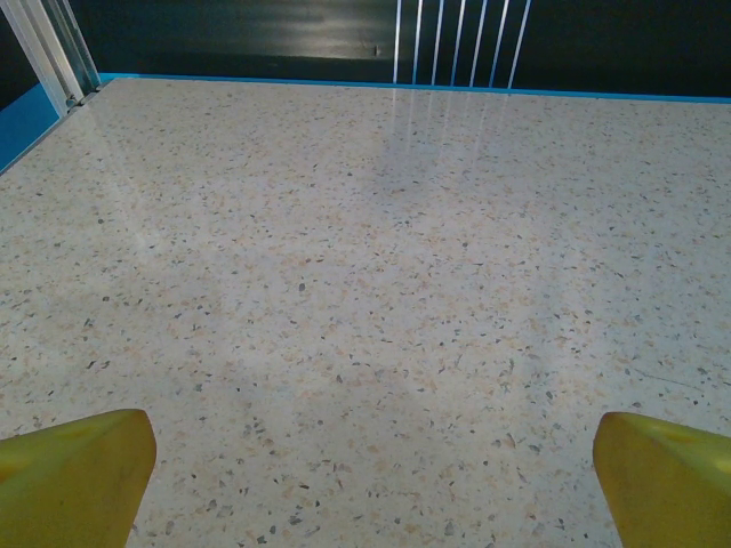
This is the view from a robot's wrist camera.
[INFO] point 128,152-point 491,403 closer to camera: Point 491,403.
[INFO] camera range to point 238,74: 45 centimetres.
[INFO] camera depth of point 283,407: 18 centimetres.
